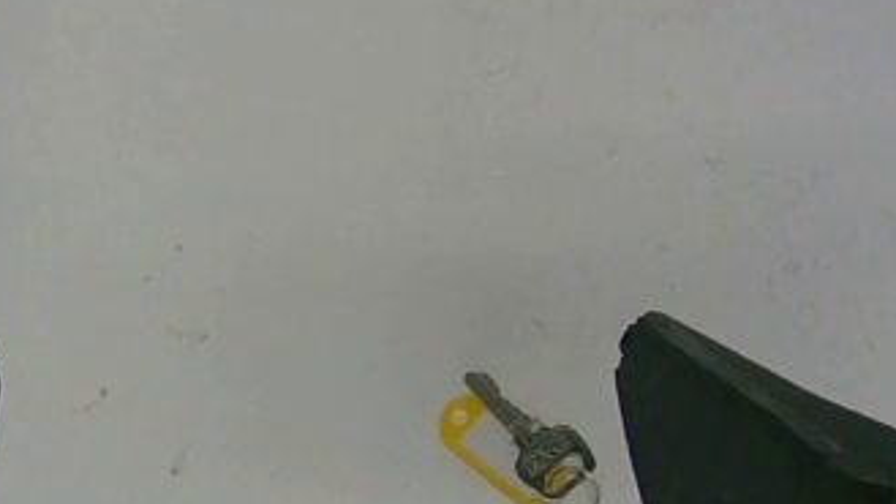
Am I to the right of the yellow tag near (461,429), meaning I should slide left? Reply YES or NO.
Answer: NO
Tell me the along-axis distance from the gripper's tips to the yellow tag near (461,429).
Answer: 93 millimeters
